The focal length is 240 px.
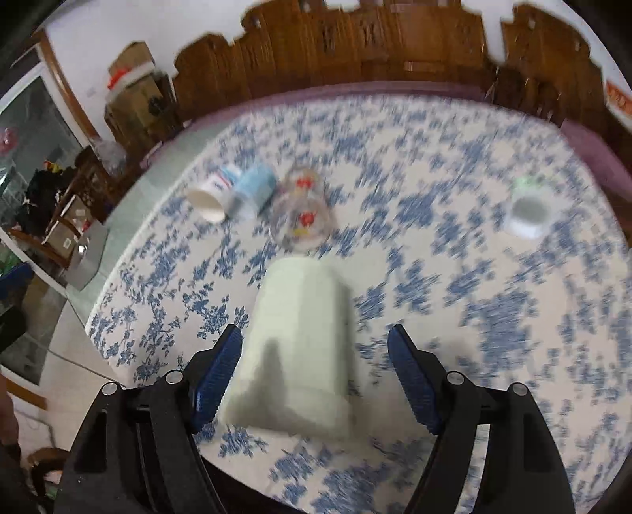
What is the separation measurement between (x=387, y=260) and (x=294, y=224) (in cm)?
13.1

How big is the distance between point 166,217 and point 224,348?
1.505 ft

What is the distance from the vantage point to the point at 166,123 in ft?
4.554

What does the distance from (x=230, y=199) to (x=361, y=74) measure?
1.129m

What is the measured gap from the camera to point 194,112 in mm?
1452

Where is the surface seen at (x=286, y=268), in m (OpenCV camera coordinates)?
(-0.023, 0.002, 0.195)

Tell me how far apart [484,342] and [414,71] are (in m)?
1.247

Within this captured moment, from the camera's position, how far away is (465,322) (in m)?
0.190

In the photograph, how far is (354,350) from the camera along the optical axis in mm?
207

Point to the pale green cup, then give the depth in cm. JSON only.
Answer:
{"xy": [300, 348], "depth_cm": 15.1}

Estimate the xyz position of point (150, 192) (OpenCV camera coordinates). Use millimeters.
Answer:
(-489, -221, 581)

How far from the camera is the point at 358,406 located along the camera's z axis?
178 mm

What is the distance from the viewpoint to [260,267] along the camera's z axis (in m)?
0.287

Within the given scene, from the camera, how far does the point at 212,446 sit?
177mm

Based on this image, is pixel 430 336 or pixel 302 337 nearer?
pixel 302 337

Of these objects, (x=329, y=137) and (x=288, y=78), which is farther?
(x=288, y=78)

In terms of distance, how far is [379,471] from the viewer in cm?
13.9

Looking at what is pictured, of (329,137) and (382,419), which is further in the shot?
(329,137)
